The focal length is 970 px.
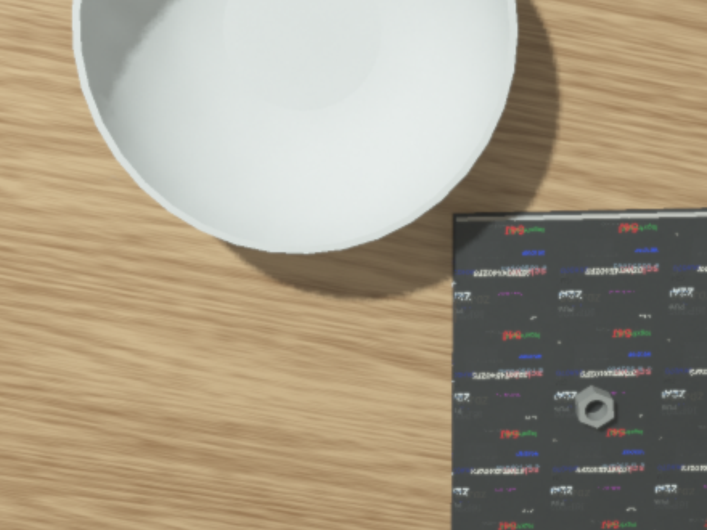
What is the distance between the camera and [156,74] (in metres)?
0.421

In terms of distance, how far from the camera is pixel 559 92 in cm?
43.9

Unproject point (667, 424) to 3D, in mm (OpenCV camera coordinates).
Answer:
(152, 77, 470)

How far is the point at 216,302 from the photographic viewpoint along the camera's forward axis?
472mm

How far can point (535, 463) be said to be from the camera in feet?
1.567

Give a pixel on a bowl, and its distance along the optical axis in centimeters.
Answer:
(294,31), 42.9 centimeters

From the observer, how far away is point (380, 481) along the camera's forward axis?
1.642ft

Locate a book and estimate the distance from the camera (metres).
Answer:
[563,339], 0.458 metres

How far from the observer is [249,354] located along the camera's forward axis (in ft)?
1.575

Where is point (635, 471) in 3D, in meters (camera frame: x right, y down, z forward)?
(0.139, 0.102, 0.478)

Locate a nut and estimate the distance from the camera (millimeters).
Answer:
[593, 416], 465 millimeters

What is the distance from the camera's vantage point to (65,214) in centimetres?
46.0

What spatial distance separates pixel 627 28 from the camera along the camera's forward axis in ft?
1.412
